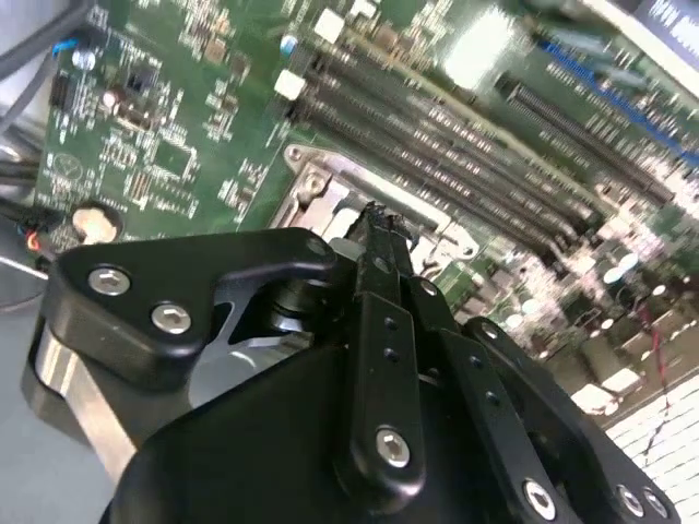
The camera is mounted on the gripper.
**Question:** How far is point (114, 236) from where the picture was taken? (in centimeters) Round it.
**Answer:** The camera is 21 cm from point (114, 236).

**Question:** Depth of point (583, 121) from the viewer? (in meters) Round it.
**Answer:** Approximately 0.17 m.

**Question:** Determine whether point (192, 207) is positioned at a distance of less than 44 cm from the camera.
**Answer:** yes

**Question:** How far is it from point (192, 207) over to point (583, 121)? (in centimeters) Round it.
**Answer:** It's about 17 cm.

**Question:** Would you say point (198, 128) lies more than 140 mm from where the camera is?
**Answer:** yes

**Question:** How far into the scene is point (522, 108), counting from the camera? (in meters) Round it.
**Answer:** 0.17 m from the camera.

